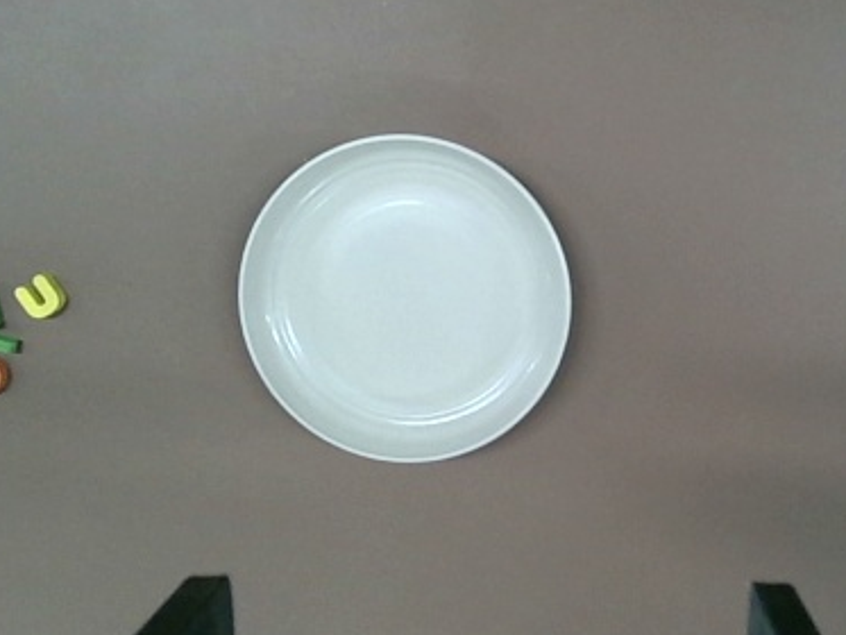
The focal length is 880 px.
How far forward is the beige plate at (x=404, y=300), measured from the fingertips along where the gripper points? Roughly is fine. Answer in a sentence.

Counting only the direction the gripper points, the beige plate at (x=404, y=300) is ahead of the jaw tips by 38cm.

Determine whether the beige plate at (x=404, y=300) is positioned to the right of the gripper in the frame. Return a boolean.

False

